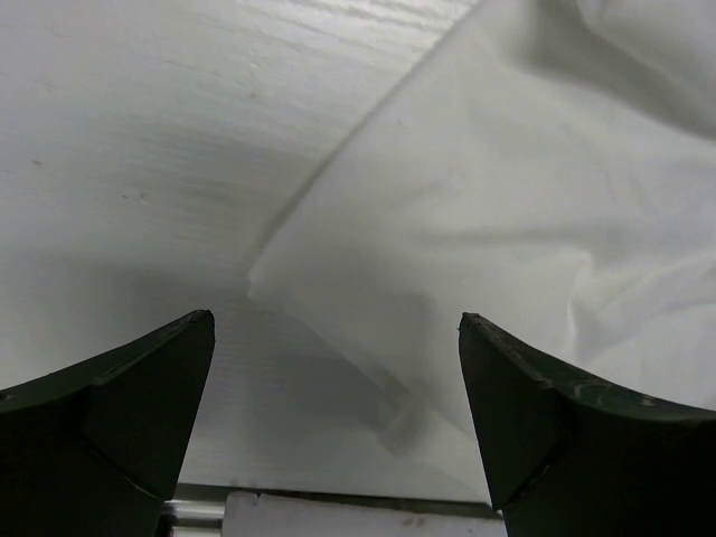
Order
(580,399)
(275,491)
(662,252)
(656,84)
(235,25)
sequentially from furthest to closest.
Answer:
(275,491) → (662,252) → (656,84) → (235,25) → (580,399)

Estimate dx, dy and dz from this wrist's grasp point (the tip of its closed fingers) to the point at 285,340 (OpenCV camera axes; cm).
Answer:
(-2.1, 1.1, 3.1)

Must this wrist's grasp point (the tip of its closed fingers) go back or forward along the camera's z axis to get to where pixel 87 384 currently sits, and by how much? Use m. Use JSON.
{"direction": "back", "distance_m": 0.065}

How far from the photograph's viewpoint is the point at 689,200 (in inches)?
6.96

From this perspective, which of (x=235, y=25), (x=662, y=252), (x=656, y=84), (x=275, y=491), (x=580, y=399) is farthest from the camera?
(x=275, y=491)

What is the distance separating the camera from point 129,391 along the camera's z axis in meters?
0.095

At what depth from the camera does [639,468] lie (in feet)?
0.183

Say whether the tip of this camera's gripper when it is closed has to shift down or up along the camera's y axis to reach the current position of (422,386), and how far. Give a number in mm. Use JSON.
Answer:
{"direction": "down", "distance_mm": 34}

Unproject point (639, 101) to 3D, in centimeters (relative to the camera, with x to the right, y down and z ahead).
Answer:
(10.6, -6.3, 15.9)

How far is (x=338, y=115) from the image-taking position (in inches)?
5.86

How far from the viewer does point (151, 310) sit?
0.168 meters

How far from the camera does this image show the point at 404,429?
20.5cm

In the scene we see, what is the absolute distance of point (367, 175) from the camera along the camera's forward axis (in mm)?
158

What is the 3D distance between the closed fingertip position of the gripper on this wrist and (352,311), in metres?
0.030

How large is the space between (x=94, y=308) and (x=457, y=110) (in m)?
0.152

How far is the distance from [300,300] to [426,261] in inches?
2.05

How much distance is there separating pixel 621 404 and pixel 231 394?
0.153 metres

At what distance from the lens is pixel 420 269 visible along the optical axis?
0.175 metres

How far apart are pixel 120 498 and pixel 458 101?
150 mm

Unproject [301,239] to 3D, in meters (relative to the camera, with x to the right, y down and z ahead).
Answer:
(-0.018, -0.012, 0.164)

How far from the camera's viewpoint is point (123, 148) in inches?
5.70

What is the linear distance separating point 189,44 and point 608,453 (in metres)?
0.149

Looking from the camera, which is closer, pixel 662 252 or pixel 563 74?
pixel 563 74

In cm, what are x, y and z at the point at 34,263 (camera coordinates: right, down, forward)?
(-11.3, -0.3, 15.6)

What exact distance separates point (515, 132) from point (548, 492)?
0.400 ft

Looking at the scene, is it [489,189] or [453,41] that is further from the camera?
[489,189]

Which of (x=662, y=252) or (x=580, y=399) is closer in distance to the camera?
(x=580, y=399)
